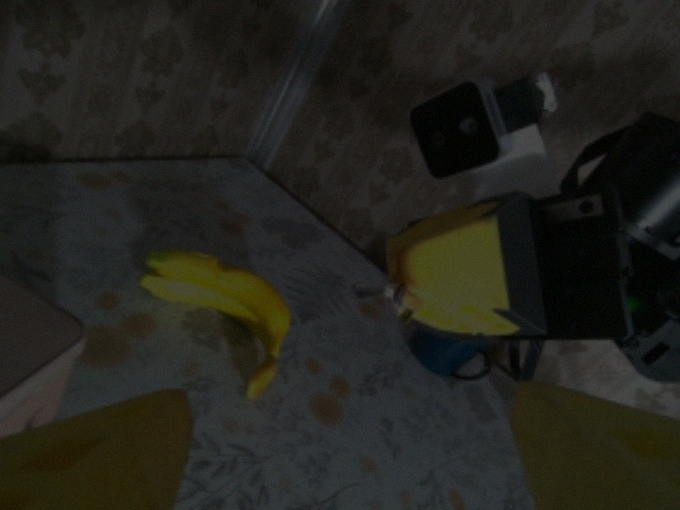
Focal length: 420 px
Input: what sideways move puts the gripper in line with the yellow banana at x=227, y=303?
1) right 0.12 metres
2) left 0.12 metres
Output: 2) left 0.12 metres
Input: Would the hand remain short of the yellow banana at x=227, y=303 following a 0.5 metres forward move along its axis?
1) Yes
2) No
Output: 2) No
